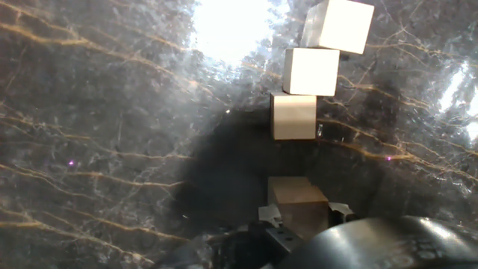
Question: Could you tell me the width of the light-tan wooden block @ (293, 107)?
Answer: approx. 2.9 centimeters

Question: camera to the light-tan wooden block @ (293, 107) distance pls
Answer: approx. 22.5 centimeters

